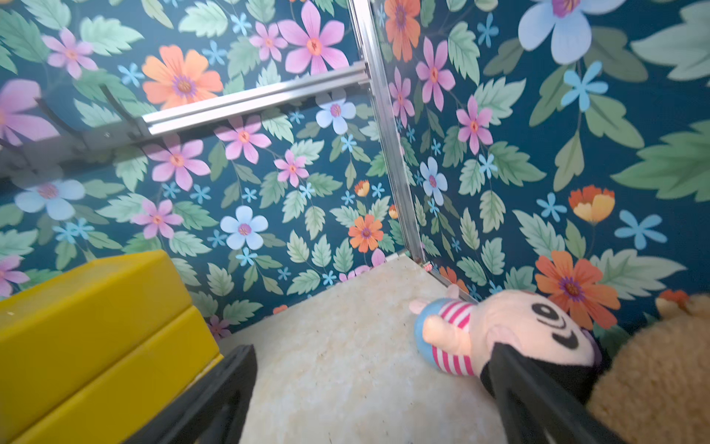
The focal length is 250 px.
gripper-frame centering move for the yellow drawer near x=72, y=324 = 10.3 in left, then 3.6 in down
